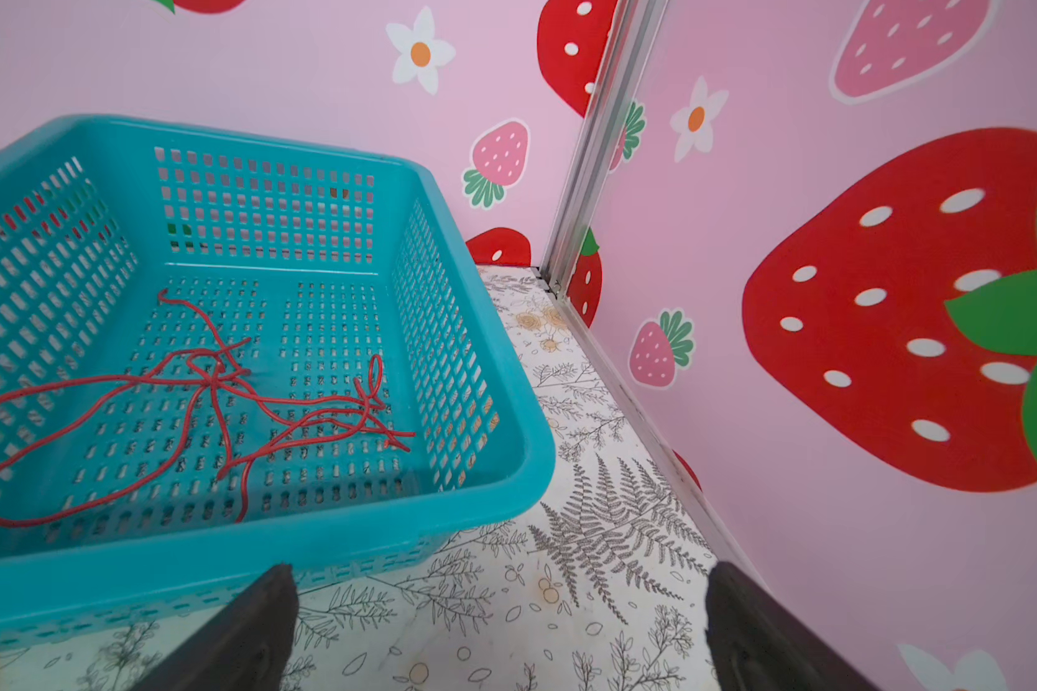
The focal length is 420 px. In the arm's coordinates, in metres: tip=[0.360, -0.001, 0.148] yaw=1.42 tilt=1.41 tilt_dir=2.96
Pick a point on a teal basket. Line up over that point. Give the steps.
Teal basket: at (307, 240)
Spot straight below the gripper: below the picture
Error right in the picture ≈ -0.160 m
Error up in the picture ≈ 0.325 m
Picture right, in the arm's axes = (cos(yaw), sin(yaw)) = (cos(1.42), sin(1.42)) = (0.150, 0.989)
Picture up, in the arm's axes = (-sin(yaw), cos(yaw)) = (-0.989, 0.150)
Move = error right × picture right + error up × picture up = -0.160 × (0.150, 0.989) + 0.325 × (-0.989, 0.150) = (-0.345, -0.109) m
Goal = tip + move = (0.360, -0.001) + (-0.345, -0.109) = (0.015, -0.110) m
Length of the move = √((-0.345)² + (-0.109)²) = 0.362 m
Lined up before the move (within 0.02 m)? 0.362 ≥ 0.02, so no
